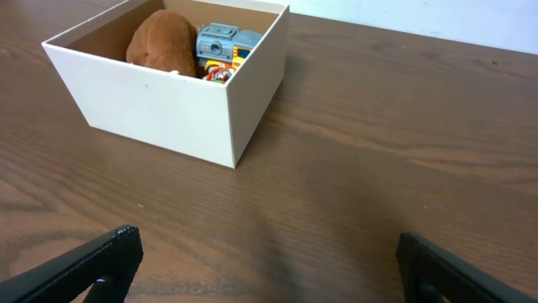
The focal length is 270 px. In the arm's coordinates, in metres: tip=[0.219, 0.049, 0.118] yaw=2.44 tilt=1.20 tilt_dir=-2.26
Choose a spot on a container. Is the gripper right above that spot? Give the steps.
Container: pixel (160, 104)
Where the gripper would land: below the image
Error right in the image ~ -0.098 m
Error up in the image ~ 0.158 m
Image right, in the arm's axes = (cos(yaw), sin(yaw)) = (cos(2.44), sin(2.44)) = (-0.764, 0.645)
Image up, in the arm's axes = (-sin(yaw), cos(yaw)) = (-0.645, -0.764)
Move = error right * image right + error up * image up = -0.098 * (-0.764, 0.645) + 0.158 * (-0.645, -0.764) = (-0.027, -0.184) m
Goal = tip + move = (0.219, 0.049) + (-0.027, -0.184) = (0.192, -0.135) m
Distance to move = sqrt((-0.027)**2 + (-0.184)**2) = 0.186 m
Lined up (within 0.02 m)? 0.186 >= 0.02, so no
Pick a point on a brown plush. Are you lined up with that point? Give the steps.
Brown plush: pixel (160, 39)
Where the gripper would land: below the image
Error right in the image ~ -0.126 m
Error up in the image ~ 0.265 m
Image right, in the arm's axes = (cos(yaw), sin(yaw)) = (cos(2.44), sin(2.44)) = (-0.764, 0.645)
Image up, in the arm's axes = (-sin(yaw), cos(yaw)) = (-0.645, -0.764)
Move = error right * image right + error up * image up = -0.126 * (-0.764, 0.645) + 0.265 * (-0.645, -0.764) = (-0.075, -0.284) m
Goal = tip + move = (0.219, 0.049) + (-0.075, -0.284) = (0.144, -0.235) m
Distance to move = sqrt((-0.075)**2 + (-0.284)**2) = 0.294 m
Lined up (within 0.02 m)? 0.294 >= 0.02, so no
